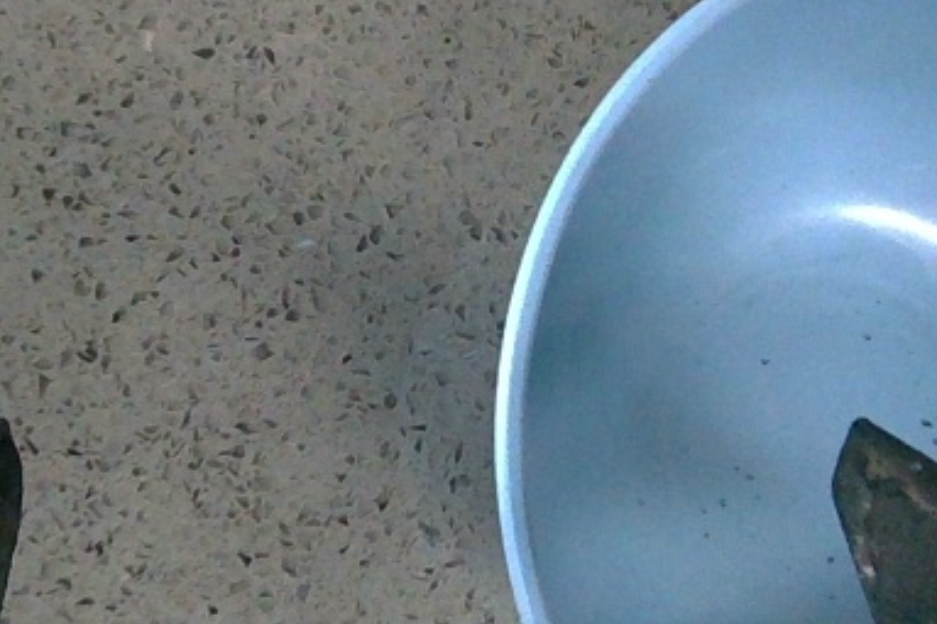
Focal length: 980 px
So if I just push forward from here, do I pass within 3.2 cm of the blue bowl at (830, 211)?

no

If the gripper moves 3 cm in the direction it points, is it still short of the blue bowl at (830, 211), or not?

yes

